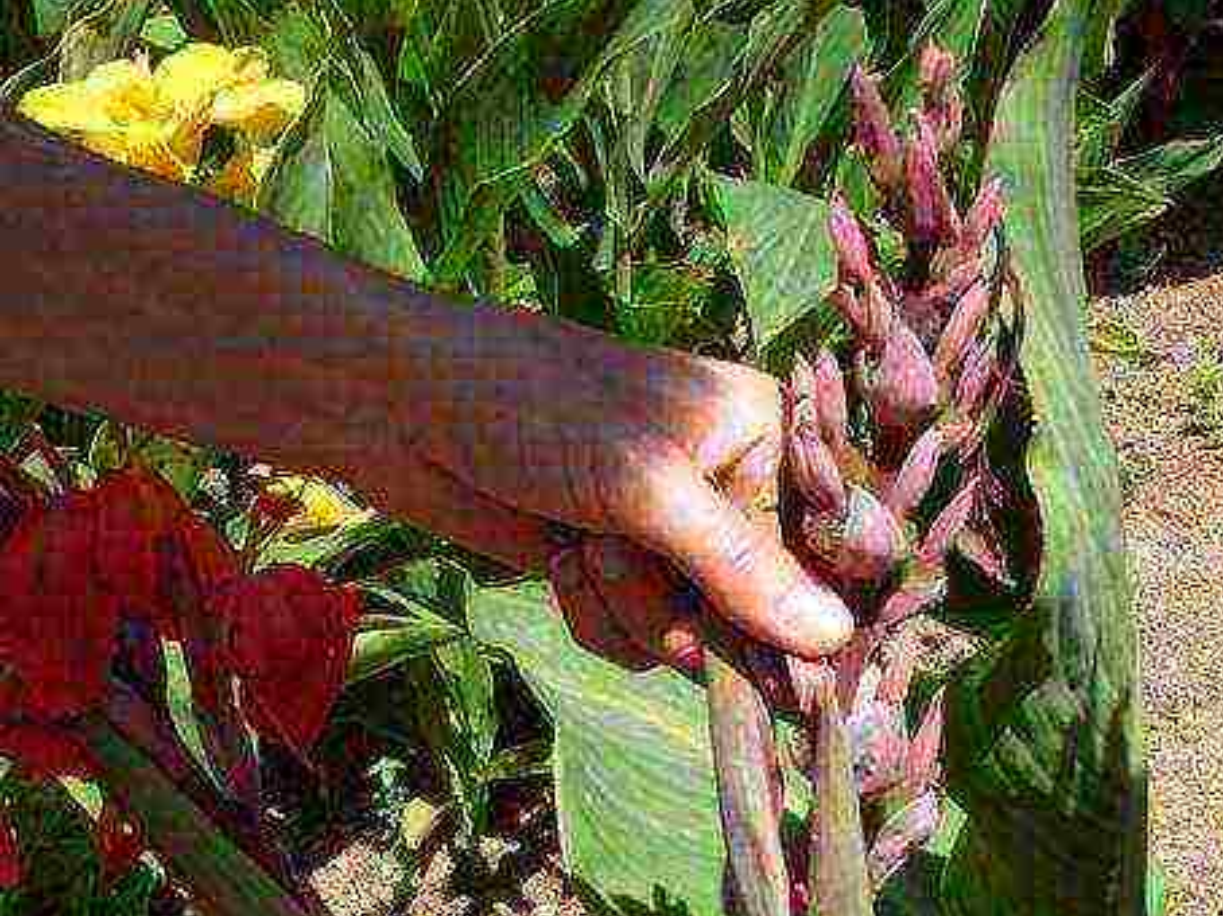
<question>Give me the longest visible dimension of the flower bud cluster at (x=901, y=435).</question>
<answer>25 cm</answer>
<question>Between the broad green leaf at (x=1060, y=669) and the canna flower stalk at (x=868, y=750), which is further from where the shot was taken?</question>
<answer>the broad green leaf</answer>
